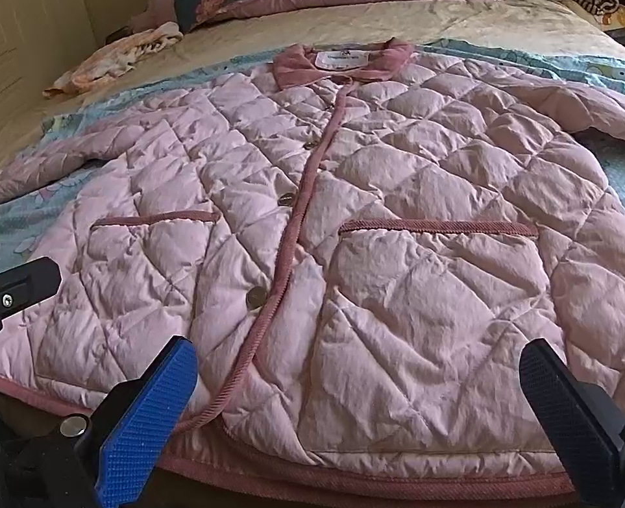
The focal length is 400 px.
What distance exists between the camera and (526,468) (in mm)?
156

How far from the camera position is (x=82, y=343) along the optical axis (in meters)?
0.255

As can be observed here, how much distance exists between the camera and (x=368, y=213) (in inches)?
11.56

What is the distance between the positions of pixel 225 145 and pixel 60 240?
0.684 ft

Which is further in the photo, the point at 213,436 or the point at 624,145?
the point at 624,145

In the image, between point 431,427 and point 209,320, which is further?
point 209,320

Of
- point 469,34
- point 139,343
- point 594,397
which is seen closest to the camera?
point 594,397

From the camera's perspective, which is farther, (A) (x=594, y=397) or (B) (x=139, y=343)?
(B) (x=139, y=343)

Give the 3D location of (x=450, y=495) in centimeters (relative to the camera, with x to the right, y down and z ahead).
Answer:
(6.4, 12.2, 16.3)

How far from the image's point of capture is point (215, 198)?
13.47 inches

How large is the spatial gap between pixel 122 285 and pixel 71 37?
9.431 feet

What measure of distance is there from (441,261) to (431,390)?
3.60 inches

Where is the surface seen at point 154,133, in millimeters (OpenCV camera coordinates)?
(-216, -157, 492)

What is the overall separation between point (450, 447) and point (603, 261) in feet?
0.538

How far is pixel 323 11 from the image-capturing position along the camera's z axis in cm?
113.8

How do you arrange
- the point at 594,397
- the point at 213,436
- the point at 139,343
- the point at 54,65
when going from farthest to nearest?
the point at 54,65, the point at 139,343, the point at 213,436, the point at 594,397

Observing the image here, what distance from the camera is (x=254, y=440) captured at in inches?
7.82

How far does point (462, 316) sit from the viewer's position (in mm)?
214

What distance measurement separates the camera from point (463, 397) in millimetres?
181

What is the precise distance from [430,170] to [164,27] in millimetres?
1332

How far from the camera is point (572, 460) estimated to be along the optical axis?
2.69 inches

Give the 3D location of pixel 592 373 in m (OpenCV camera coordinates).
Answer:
(0.148, 0.067, 0.169)

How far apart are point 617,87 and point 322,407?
2.104 feet
